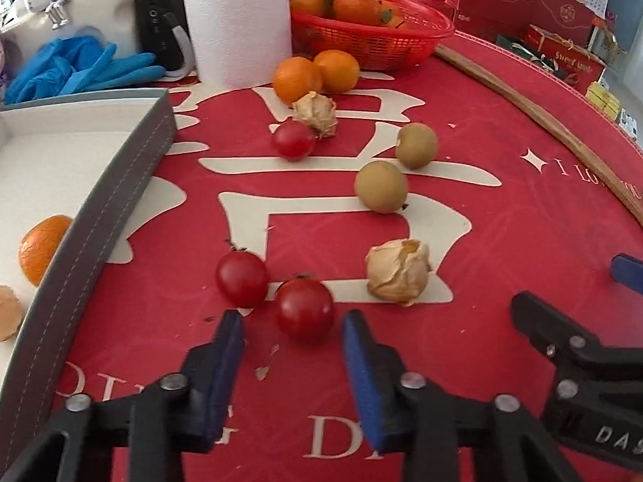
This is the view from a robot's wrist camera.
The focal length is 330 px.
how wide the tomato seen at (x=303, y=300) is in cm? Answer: Approximately 2.0 centimetres.
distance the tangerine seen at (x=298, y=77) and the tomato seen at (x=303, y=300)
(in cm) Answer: Approximately 14.6 centimetres.
